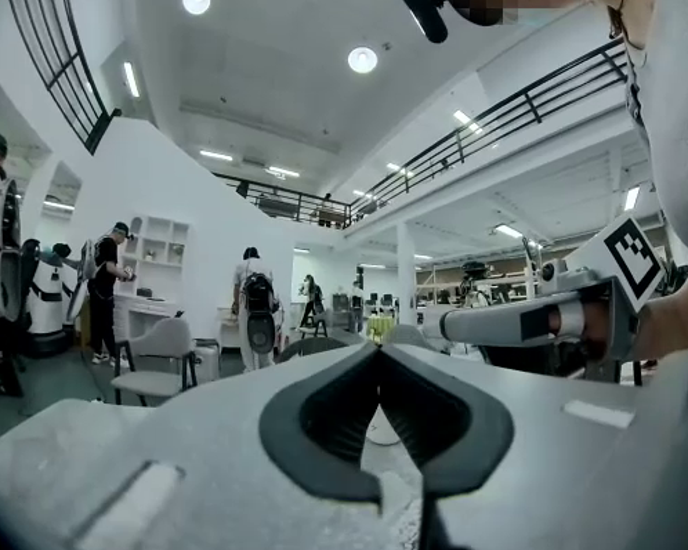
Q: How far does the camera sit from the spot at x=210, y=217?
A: 9.7 feet
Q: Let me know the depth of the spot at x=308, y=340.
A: 5.4 feet
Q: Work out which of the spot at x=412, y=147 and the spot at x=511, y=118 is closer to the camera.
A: the spot at x=511, y=118
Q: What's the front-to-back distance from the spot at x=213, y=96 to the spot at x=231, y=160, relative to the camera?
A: 8.4 feet
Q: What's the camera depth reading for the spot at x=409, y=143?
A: 18.4 feet
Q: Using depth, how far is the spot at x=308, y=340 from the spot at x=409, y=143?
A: 21.6 feet
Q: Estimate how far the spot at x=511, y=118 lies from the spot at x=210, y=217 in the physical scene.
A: 15.7 feet
